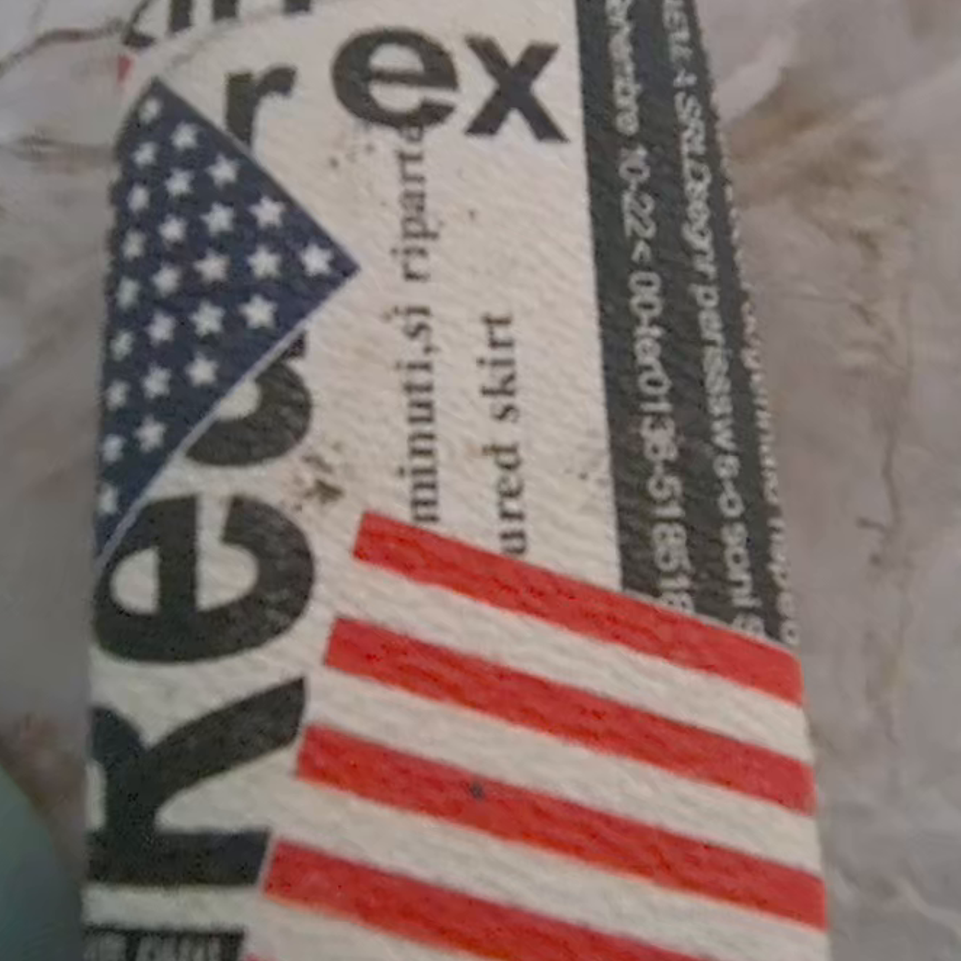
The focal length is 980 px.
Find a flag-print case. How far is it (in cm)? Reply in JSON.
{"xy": [455, 476], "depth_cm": 7.6}
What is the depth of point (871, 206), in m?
0.116
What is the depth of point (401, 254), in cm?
8.2
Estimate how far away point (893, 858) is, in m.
0.099
